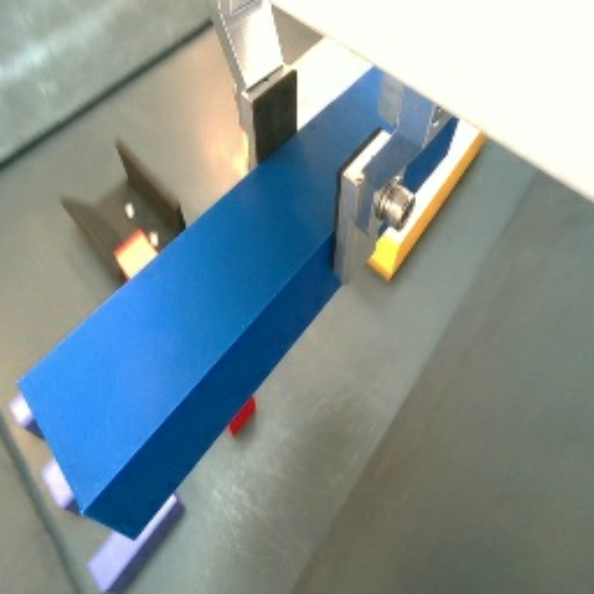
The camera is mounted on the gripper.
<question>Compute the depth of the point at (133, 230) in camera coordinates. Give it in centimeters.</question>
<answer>43 cm.</answer>
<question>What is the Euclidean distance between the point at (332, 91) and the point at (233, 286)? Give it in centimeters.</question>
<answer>41 cm.</answer>
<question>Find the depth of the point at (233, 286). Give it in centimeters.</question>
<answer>11 cm.</answer>
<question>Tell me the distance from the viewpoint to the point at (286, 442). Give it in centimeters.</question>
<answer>33 cm.</answer>
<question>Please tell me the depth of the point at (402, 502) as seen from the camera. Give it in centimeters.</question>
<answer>27 cm.</answer>
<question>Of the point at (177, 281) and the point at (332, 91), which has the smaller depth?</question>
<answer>The point at (177, 281).</answer>
